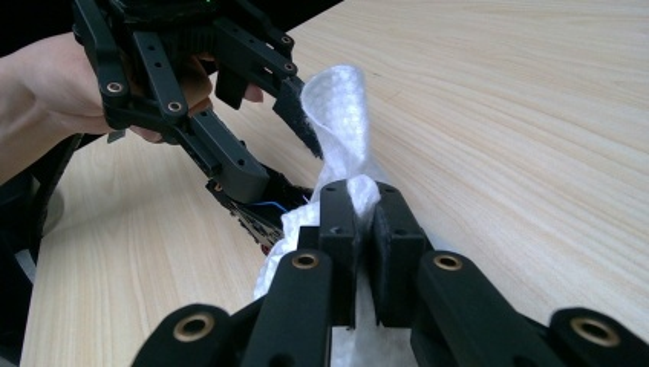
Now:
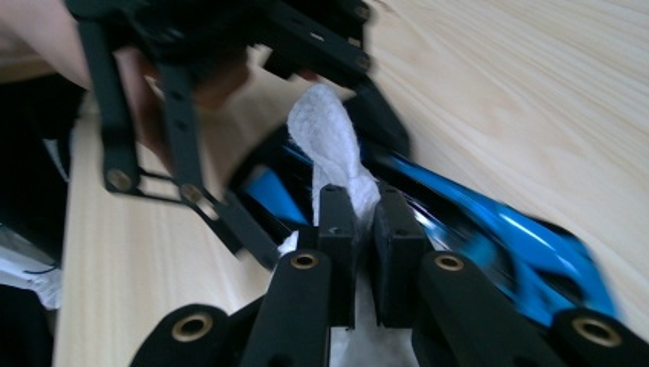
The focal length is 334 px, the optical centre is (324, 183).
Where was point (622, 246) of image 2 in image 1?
hidden
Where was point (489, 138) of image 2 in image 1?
hidden
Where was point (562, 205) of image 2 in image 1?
hidden
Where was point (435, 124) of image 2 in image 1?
hidden
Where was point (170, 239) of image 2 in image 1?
[112, 330]
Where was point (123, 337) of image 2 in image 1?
out of view
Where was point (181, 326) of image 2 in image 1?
on the gripper
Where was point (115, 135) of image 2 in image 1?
moved
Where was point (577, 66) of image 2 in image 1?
[427, 136]
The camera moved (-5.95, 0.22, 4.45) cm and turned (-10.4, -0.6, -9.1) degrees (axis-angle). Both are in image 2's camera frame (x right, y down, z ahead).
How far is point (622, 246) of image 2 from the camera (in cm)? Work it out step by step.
In image 1: hidden, so can't triangulate
Estimated depth ~ 12.8 cm
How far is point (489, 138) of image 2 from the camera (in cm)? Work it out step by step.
In image 1: hidden, so can't triangulate
Estimated depth ~ 17.2 cm
